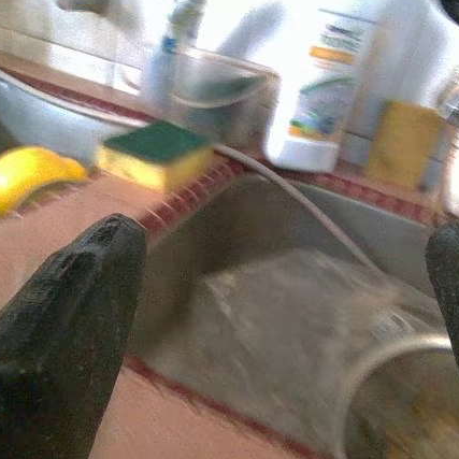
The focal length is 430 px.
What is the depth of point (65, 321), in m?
0.063
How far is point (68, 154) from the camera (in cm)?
55.9
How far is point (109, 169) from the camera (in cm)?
36.4
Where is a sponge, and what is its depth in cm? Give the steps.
Pixel: (160, 155)
Opposite edges: (112, 137), (202, 172)
Size in the image = √((202 − 112)² + (172 − 137)²) = 97 px
Real size ≈ 8.3 cm
Distance = focal length × real size / size in the image = 430 × 8.3 / 97 = 36.8 cm
